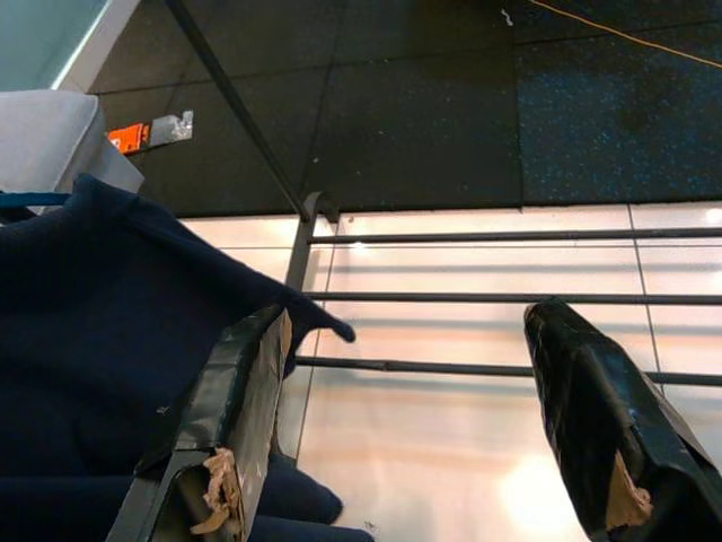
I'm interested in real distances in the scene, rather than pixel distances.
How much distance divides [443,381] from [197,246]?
507 millimetres

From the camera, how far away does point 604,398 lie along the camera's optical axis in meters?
0.071

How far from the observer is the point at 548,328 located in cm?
9.2

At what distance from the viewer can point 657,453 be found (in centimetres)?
6.1

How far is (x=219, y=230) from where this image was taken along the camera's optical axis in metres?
0.931

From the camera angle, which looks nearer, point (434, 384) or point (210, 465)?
point (210, 465)

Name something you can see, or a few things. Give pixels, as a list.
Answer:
- navy garment (102, 338)

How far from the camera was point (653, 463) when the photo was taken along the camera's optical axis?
6.1 centimetres

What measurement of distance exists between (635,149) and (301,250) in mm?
603

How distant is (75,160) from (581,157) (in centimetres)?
84.3

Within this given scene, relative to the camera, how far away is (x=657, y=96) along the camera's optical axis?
81.9 cm

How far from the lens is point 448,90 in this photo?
0.939m

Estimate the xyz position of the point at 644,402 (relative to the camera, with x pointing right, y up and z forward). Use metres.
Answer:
(0.043, -0.021, 0.068)

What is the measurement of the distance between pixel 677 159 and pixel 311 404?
73.7 centimetres

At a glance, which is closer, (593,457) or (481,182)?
(593,457)

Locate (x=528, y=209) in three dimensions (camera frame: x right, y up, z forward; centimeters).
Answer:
(29.1, 10.1, 78.7)

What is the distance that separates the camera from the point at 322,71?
1.051 metres
